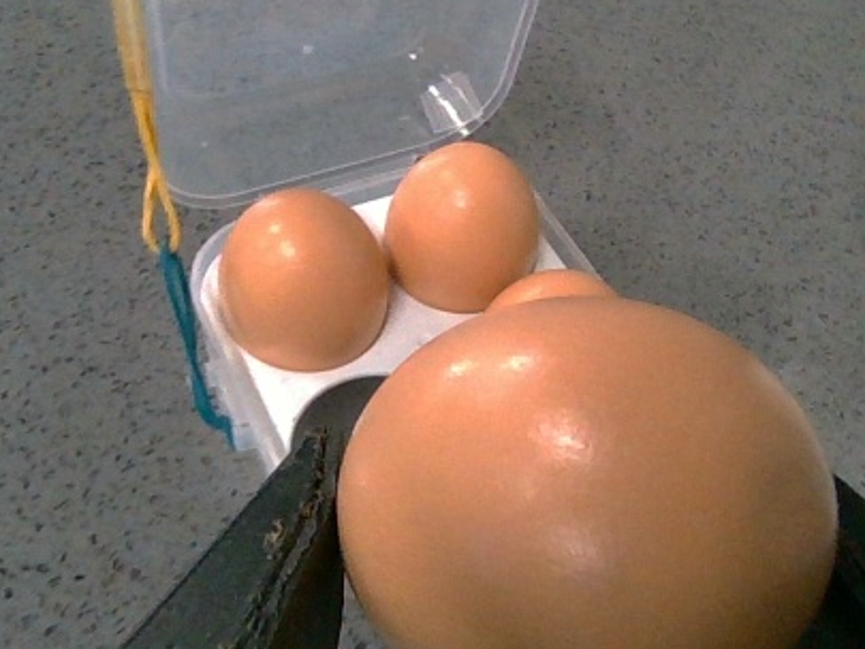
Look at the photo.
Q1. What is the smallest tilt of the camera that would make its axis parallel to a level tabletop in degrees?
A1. 54

